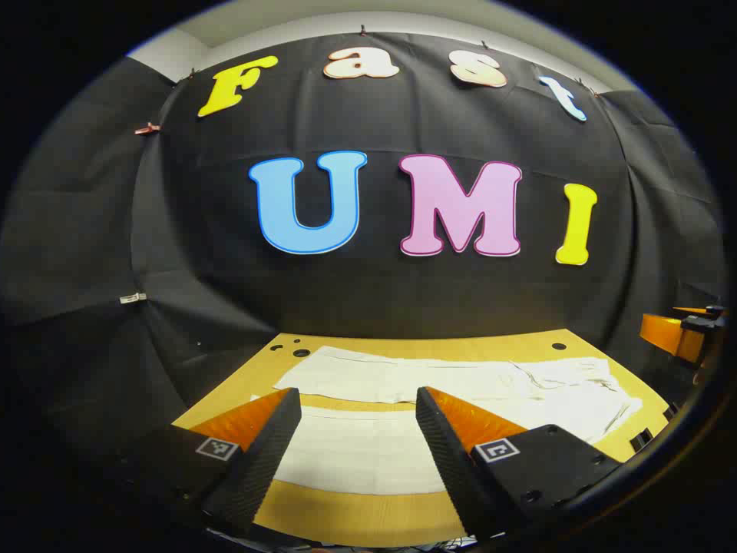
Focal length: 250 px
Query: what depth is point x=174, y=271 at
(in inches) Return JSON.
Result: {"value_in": 26.3}
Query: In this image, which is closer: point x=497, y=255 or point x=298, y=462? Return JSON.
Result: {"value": "point x=298, y=462"}
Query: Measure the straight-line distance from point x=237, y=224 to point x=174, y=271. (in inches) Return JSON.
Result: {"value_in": 12.8}
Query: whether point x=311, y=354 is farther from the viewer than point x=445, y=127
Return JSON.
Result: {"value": true}
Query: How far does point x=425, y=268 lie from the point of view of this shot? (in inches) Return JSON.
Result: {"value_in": 26.6}
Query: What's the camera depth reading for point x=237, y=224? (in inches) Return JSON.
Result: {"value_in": 25.8}
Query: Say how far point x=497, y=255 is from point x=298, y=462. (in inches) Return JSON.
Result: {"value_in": 28.9}
